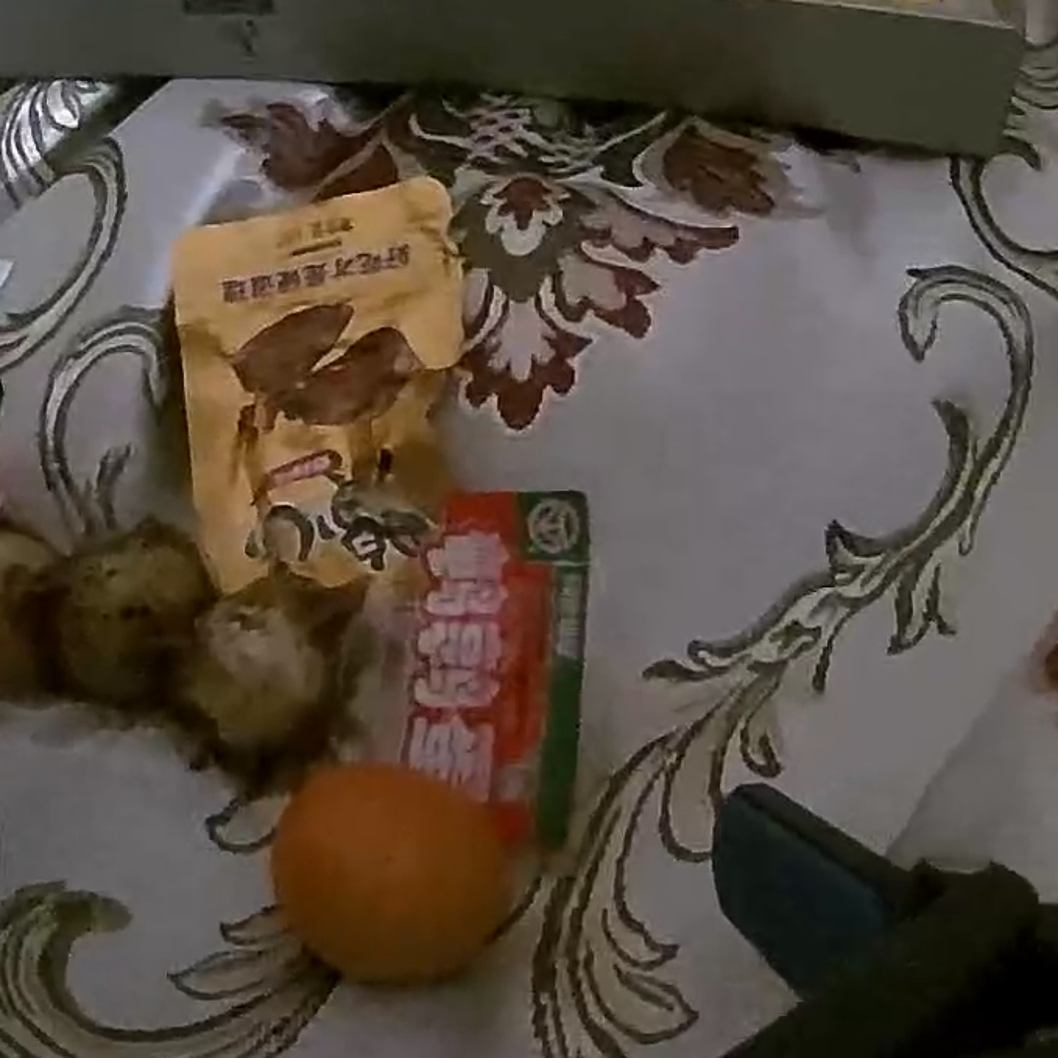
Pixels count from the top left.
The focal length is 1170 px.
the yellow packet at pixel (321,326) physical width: 5.5 centimetres
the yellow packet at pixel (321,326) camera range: 24.4 centimetres
